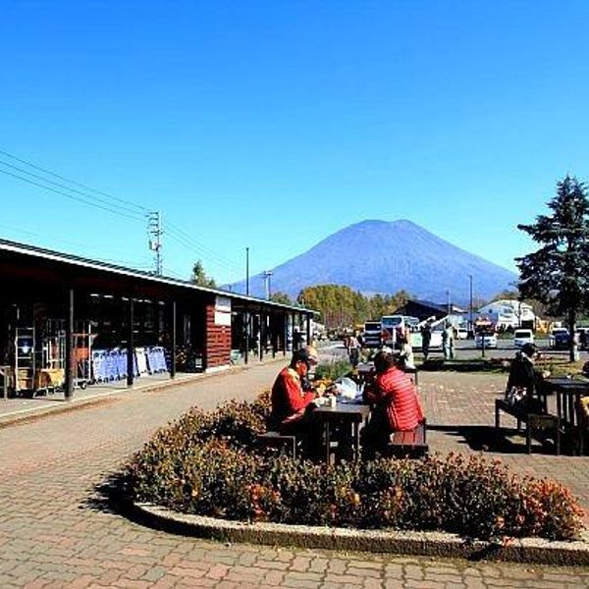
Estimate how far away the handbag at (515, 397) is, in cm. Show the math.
Edges: (504, 394), (526, 394)
Actual span ≈ 31.4 cm
Span in the image = 526 − 504 = 22 px
Focal length ≈ 750 px
Distance = focal length × actual span ÷ span in the image = 750 × 31.4 ÷ 22 = 1070.5 cm
